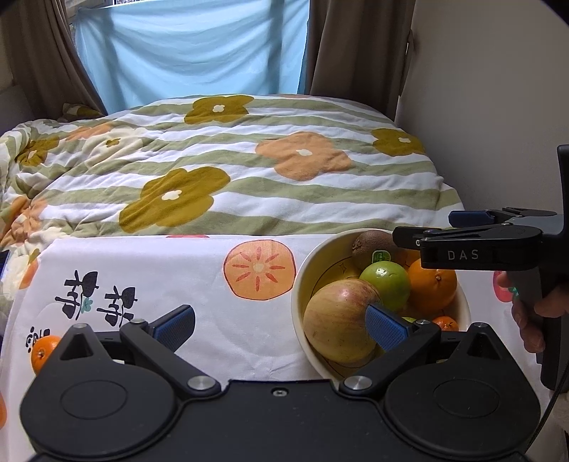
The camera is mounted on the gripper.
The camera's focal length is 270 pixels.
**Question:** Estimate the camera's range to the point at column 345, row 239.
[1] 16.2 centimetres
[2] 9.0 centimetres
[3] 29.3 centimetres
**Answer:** [3] 29.3 centimetres

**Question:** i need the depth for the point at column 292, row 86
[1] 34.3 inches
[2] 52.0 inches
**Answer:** [2] 52.0 inches

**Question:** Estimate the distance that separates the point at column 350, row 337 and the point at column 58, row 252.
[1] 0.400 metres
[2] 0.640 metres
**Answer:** [1] 0.400 metres

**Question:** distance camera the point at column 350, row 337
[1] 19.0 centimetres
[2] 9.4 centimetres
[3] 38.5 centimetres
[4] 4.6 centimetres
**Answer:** [1] 19.0 centimetres

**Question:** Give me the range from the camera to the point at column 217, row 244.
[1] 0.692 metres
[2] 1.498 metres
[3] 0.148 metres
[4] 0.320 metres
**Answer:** [4] 0.320 metres

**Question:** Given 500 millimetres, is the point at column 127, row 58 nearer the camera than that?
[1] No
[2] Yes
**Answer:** [1] No

